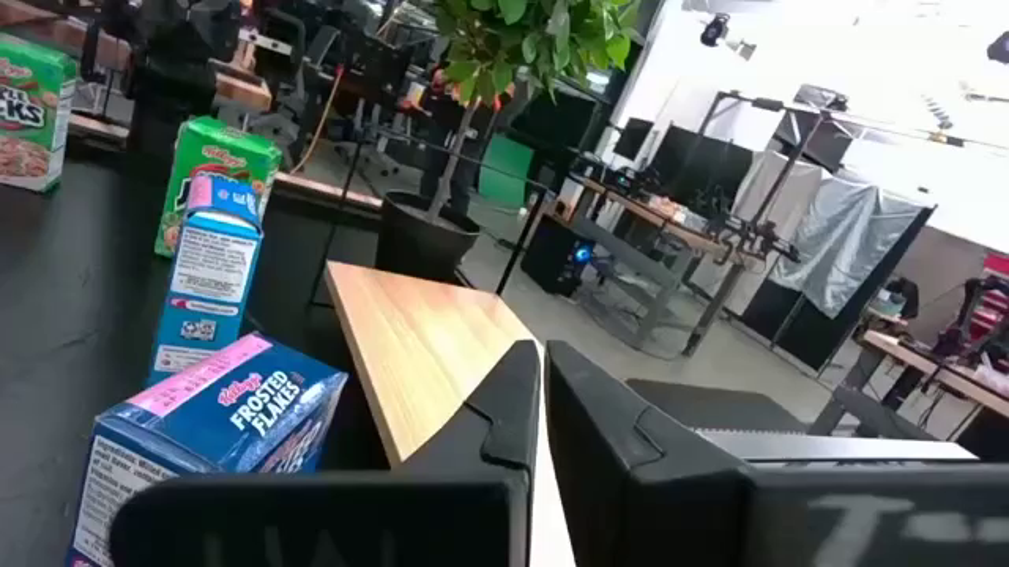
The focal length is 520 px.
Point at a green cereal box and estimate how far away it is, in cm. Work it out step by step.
Location: (37, 68)
Edges: (38, 46), (38, 189)
Apparent size = 189 - 46 = 143 px
Real size ≈ 12.7 cm
Distance = focal length · real size / apparent size = 520 · 12.7 / 143 = 46.2 cm
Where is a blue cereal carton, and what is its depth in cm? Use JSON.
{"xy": [237, 416], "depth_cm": 15.8}
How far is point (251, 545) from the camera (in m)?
0.036
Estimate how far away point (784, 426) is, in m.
3.021
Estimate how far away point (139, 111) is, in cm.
60.6
